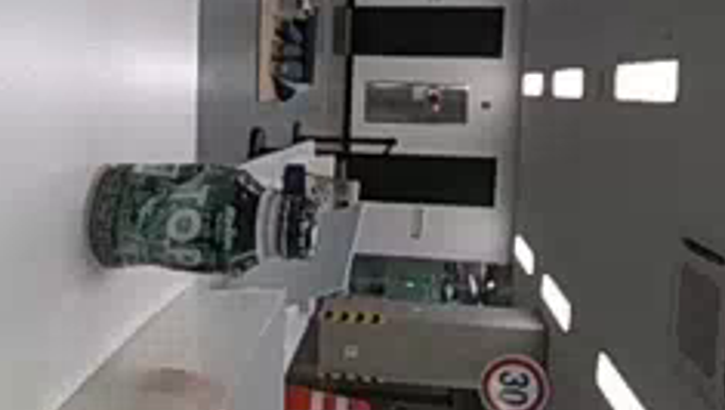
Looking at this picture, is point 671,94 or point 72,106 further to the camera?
point 671,94

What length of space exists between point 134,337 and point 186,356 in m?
0.05

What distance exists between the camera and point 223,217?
1.244ft

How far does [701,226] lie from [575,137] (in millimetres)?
2497

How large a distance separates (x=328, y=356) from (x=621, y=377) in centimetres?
353.5

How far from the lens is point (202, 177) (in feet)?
1.30

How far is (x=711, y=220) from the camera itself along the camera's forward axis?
12.888 ft

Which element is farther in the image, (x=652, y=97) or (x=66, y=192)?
(x=652, y=97)

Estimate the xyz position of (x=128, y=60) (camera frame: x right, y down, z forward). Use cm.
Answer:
(-15.8, -9.7, 42.9)

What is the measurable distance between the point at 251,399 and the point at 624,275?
4.98 metres

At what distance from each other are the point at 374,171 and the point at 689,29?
17.217ft

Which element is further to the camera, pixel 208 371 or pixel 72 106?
pixel 208 371

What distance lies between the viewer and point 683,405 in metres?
4.28

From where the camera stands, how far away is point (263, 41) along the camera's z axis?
4412mm

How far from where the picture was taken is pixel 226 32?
3.60m

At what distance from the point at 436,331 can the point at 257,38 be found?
4.51 m

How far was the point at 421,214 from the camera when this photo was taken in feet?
29.92

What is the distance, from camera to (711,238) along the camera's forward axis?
393.0cm

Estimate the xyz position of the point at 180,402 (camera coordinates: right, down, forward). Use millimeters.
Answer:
(-104, 112, 383)

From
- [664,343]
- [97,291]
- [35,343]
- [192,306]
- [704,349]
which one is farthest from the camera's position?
[664,343]

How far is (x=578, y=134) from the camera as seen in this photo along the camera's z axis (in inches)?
249.71

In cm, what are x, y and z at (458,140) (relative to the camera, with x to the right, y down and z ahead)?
(121.1, -86.0, 880.1)

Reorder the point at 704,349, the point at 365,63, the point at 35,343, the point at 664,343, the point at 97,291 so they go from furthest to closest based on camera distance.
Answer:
the point at 365,63 > the point at 664,343 > the point at 704,349 > the point at 97,291 > the point at 35,343
